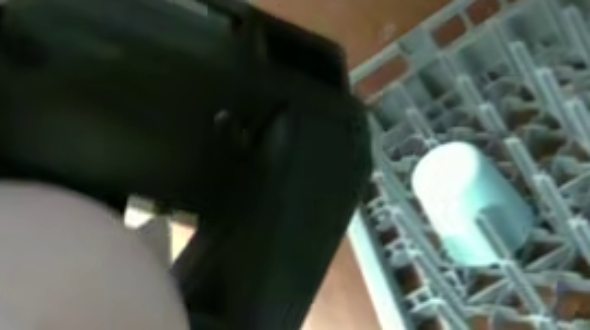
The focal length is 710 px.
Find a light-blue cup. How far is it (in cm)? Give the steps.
Position in the image: (466, 202)
Endpoints: (435, 228), (503, 177)
Span in the image = √((503 - 435)² + (228 - 177)²) = 85 px
Physical span ≈ 6.5 cm
Distance = focal length · physical span / span in the image = 710 · 6.5 / 85 = 54.3 cm
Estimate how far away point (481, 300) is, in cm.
56.7
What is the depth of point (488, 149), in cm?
66.8
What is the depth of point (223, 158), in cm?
12.9
